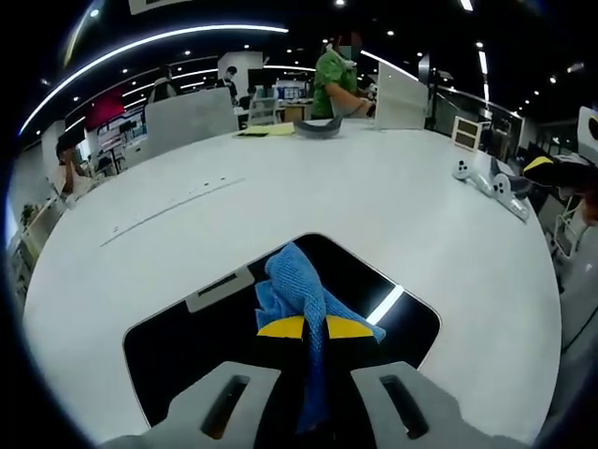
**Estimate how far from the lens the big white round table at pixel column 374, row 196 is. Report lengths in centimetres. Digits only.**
28

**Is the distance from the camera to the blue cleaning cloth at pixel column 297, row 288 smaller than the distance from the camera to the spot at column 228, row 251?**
yes

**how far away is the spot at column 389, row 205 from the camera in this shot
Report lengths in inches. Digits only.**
10

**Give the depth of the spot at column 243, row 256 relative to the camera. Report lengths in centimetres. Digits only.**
19

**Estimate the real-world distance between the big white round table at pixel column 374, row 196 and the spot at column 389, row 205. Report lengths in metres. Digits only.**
0.03

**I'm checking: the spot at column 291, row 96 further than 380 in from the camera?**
no

